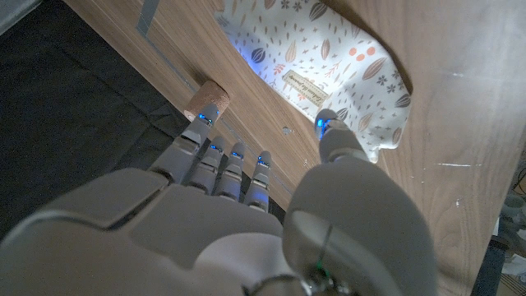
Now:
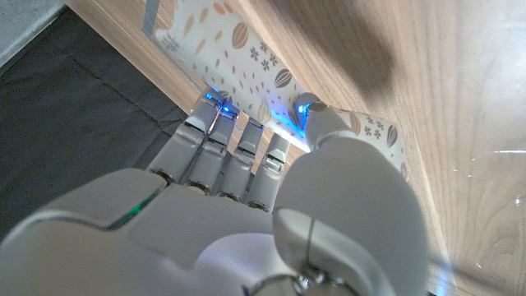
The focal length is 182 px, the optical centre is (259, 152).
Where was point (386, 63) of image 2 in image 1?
hidden
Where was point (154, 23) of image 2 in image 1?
[150, 24]
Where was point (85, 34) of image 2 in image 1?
[73, 23]
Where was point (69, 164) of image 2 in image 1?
[53, 155]
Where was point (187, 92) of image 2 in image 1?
[180, 90]
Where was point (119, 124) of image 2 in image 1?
[107, 117]
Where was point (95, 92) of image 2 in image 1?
[83, 83]
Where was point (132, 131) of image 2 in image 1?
[121, 125]
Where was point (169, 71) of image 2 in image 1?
[162, 69]
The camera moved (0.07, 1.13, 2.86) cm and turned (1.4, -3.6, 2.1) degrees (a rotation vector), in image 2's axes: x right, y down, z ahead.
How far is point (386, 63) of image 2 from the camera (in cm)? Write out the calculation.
Match in image 1: hidden, so can't triangulate
Depth ≈ 17.4 cm
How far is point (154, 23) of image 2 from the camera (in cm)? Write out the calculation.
Match in image 1: (150, 24)
Lens distortion: small, but non-square pixels can throw off triangulation
Depth ≈ 33.6 cm
